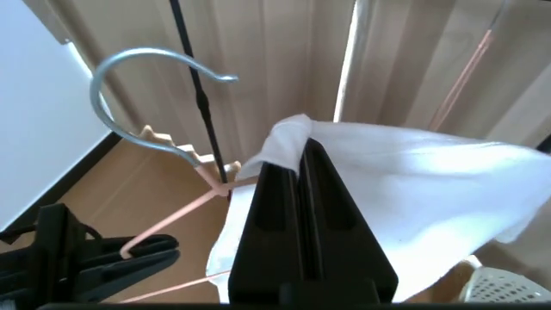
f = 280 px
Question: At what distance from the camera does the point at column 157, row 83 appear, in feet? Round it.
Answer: 4

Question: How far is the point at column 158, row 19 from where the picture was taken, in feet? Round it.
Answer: 3

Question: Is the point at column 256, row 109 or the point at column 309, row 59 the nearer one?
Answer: point at column 309, row 59

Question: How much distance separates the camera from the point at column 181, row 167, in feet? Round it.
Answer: 6

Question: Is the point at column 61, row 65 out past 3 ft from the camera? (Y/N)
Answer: Y

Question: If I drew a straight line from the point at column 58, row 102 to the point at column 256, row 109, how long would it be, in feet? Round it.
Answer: 4

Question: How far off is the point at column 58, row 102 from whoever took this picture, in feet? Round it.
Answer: 5

